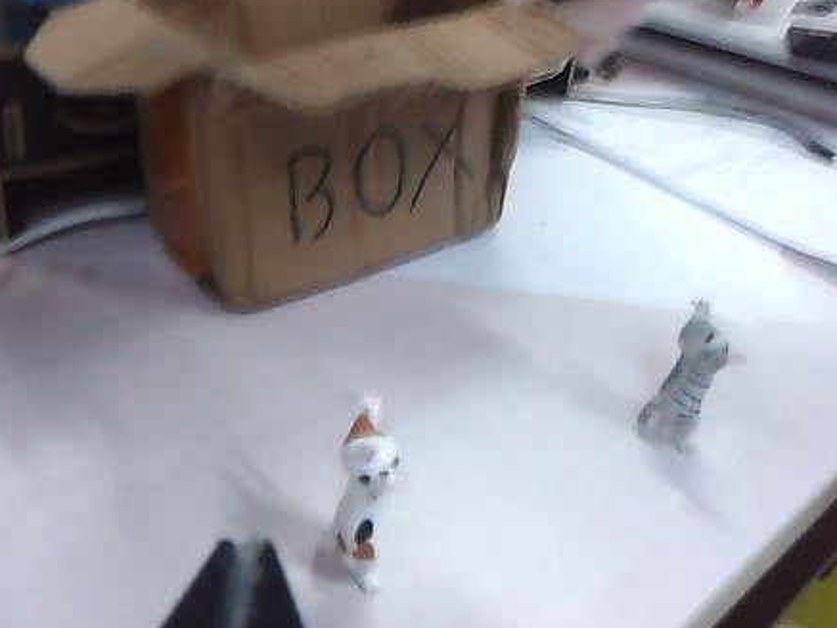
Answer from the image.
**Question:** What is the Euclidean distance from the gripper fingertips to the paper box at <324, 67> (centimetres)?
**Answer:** The fingertips are 27.2 cm from the paper box at <324, 67>.

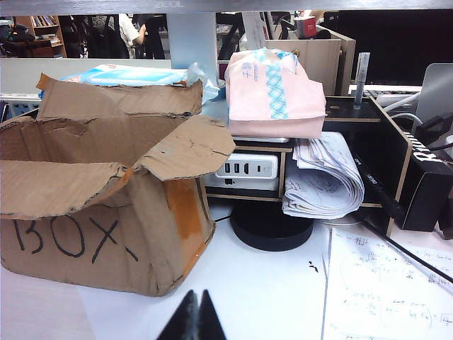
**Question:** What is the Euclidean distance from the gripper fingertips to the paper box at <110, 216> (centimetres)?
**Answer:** The fingertips are 20.2 cm from the paper box at <110, 216>.

